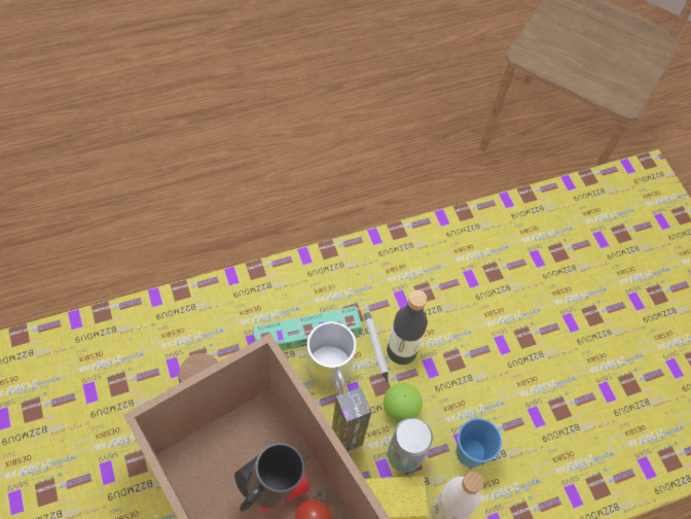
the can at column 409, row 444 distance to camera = 1.31 m
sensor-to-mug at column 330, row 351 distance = 1.51 m
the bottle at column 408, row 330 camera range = 1.38 m
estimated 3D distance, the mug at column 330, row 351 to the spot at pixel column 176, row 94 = 1.61 m
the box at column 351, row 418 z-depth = 1.25 m
